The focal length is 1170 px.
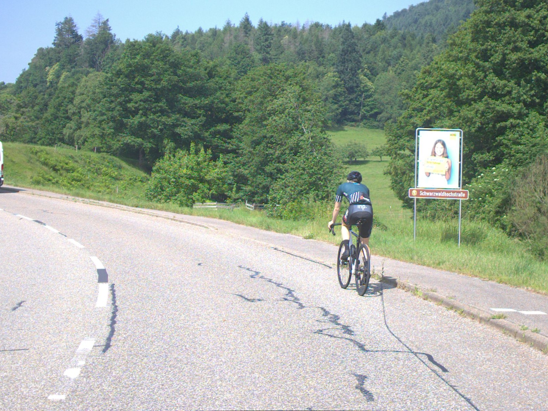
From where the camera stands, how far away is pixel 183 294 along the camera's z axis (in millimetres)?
16177

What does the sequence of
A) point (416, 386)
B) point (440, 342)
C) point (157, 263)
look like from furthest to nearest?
point (157, 263)
point (440, 342)
point (416, 386)

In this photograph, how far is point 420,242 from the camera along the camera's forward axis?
2435 centimetres

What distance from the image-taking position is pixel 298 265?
20809 millimetres

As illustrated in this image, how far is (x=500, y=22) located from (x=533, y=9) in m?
2.26

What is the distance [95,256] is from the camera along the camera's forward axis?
23454mm

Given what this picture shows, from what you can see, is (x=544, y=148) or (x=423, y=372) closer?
(x=423, y=372)

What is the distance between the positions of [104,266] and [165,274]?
6.59 feet

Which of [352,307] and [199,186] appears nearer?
[352,307]

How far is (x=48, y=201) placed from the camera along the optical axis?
48157mm

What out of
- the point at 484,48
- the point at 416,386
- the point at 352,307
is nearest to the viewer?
the point at 416,386

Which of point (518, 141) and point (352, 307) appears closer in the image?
point (352, 307)

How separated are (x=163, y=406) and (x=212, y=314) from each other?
5.61 metres

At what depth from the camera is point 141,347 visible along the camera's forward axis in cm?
1102

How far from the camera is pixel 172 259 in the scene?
2253cm

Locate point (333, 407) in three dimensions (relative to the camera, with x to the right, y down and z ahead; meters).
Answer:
(0.42, 1.39, 8.14)

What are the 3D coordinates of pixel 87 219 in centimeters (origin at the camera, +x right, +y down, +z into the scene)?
(-594, 42, 3743)

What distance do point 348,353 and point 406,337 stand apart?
3.99 ft

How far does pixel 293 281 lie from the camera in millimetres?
18062

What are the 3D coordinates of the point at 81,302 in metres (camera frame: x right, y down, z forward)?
(-2.47, 1.23, 15.07)

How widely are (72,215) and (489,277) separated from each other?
2403cm

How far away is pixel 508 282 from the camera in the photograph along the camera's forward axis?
55.4 ft

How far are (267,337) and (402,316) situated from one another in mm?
2347
